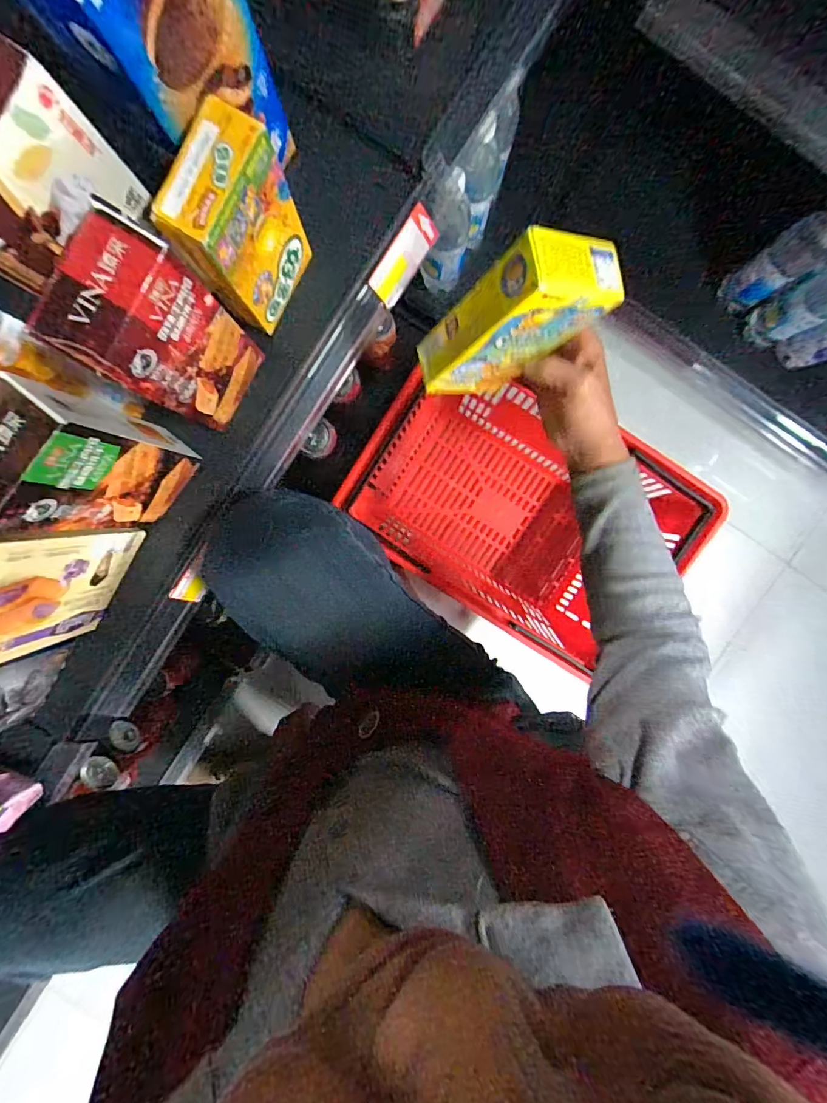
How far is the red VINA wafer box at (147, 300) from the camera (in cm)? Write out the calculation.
Edges: (57, 260), (255, 375)
Physical size ~ 18.4 cm
Size in pixels = sqrt((255 - 57)**2 + (375 - 260)**2) = 229 px
Focal length ~ 460 px
Depth = focal length * physical size / size in pixels = 460 * 18.4 / 229 = 37.0 cm
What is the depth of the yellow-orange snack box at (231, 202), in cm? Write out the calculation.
Edges: (265, 126), (191, 270)
Physical size ~ 13.7 cm
Size in pixels = sqrt((265 - 191)**2 + (270 - 126)**2) = 162 px
Depth = focal length * physical size / size in pixels = 460 * 13.7 / 162 = 38.9 cm
